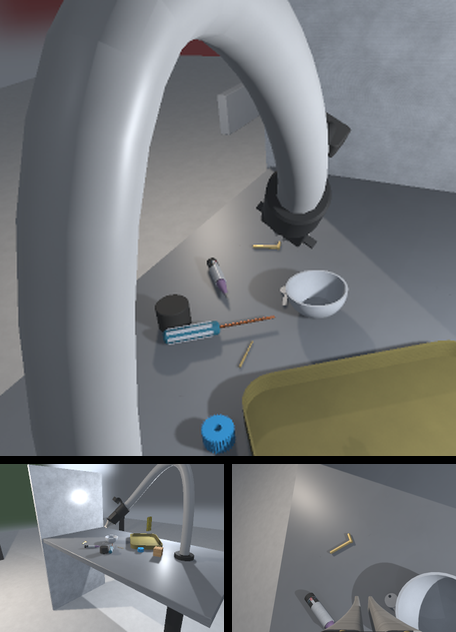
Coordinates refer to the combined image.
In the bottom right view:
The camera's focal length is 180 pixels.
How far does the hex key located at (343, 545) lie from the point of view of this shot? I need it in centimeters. around 31.7 centimeters
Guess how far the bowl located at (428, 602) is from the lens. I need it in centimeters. around 22.2 centimeters
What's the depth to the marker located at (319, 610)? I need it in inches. around 11.0 inches
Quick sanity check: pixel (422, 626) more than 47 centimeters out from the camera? no
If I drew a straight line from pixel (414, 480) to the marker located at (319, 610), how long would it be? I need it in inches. around 10.1 inches
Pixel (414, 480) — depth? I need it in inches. around 11.8 inches
